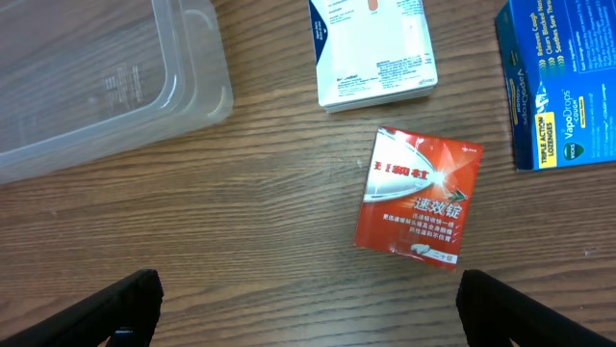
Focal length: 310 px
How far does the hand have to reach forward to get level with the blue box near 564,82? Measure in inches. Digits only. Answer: 4.8
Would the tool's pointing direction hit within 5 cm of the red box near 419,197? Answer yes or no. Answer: no
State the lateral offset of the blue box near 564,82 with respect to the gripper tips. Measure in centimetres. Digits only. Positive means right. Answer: 15.7
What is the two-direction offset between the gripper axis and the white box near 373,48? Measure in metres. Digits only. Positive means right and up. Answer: (0.045, 0.060)
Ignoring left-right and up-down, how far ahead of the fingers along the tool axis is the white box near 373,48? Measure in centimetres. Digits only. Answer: 15.5
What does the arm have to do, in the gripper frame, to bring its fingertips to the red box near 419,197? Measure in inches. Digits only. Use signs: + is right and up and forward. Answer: (3.0, -1.2, 4.5)
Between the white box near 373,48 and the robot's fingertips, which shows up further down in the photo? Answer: the robot's fingertips
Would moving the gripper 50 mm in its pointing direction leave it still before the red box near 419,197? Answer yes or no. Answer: yes
